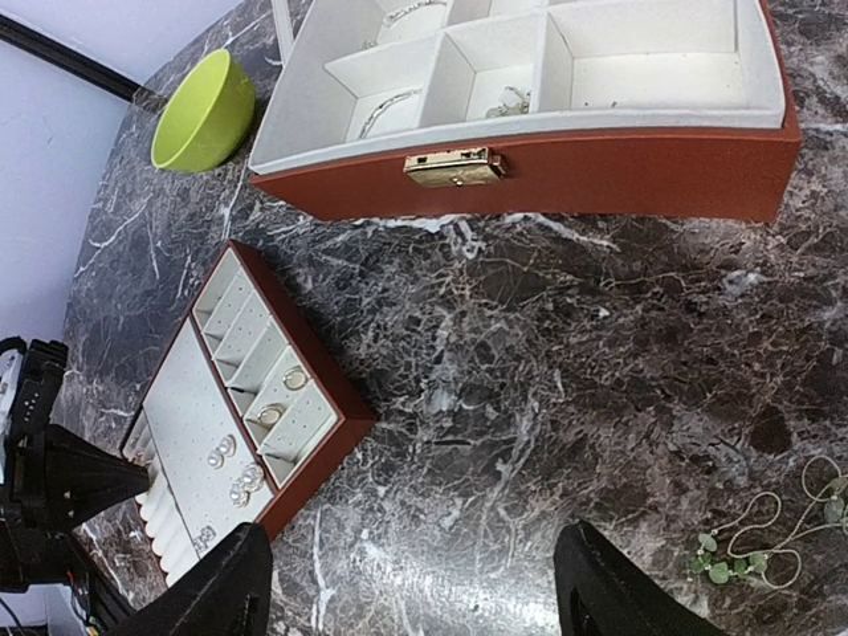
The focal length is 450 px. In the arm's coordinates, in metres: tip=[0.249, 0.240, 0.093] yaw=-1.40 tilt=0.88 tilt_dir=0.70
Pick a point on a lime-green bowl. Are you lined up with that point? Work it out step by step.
Lime-green bowl: pixel (207, 118)
Going straight down, the gripper lands at: (529, 502)
Error right in the picture ~ -0.194 m
Error up in the picture ~ 0.244 m
Picture right, in the arm's axes = (cos(yaw), sin(yaw)) = (cos(-1.40), sin(-1.40)) = (0.170, -0.985)
Picture up, in the arm's axes = (-sin(yaw), cos(yaw)) = (0.985, 0.170)
Move = error right * picture right + error up * picture up = -0.194 * (0.170, -0.985) + 0.244 * (0.985, 0.170) = (0.207, 0.233) m
Target = tip + move = (0.249, 0.240) + (0.207, 0.233) = (0.456, 0.473) m
Distance to move = sqrt(0.207**2 + 0.233**2) = 0.312 m
Lined up (within 0.02 m)? 0.312 >= 0.02, so no
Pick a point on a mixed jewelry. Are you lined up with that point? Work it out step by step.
Mixed jewelry: pixel (734, 566)
Going straight down, the gripper lands at: (529, 502)
Error right in the picture ~ 0.079 m
Error up in the picture ~ -0.028 m
Picture right, in the arm's axes = (cos(yaw), sin(yaw)) = (cos(-1.40), sin(-1.40)) = (0.170, -0.985)
Picture up, in the arm's axes = (-sin(yaw), cos(yaw)) = (0.985, 0.170)
Move = error right * picture right + error up * picture up = 0.079 * (0.170, -0.985) + (-0.028) * (0.985, 0.170) = (-0.014, -0.083) m
Target = tip + move = (0.249, 0.240) + (-0.014, -0.083) = (0.235, 0.157) m
Distance to move = sqrt((-0.014)**2 + (-0.083)**2) = 0.084 m
Lined up (within 0.02 m)? 0.084 >= 0.02, so no
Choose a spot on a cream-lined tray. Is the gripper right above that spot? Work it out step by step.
Cream-lined tray: pixel (245, 394)
Going straight down, the gripper lands at: (529, 502)
Error right in the picture ~ -0.153 m
Error up in the picture ~ 0.051 m
Picture right, in the arm's axes = (cos(yaw), sin(yaw)) = (cos(-1.40), sin(-1.40)) = (0.170, -0.985)
Picture up, in the arm's axes = (-sin(yaw), cos(yaw)) = (0.985, 0.170)
Move = error right * picture right + error up * picture up = -0.153 * (0.170, -0.985) + 0.051 * (0.985, 0.170) = (0.024, 0.159) m
Target = tip + move = (0.249, 0.240) + (0.024, 0.159) = (0.273, 0.399) m
Distance to move = sqrt(0.024**2 + 0.159**2) = 0.161 m
Lined up (within 0.02 m)? 0.161 >= 0.02, so no
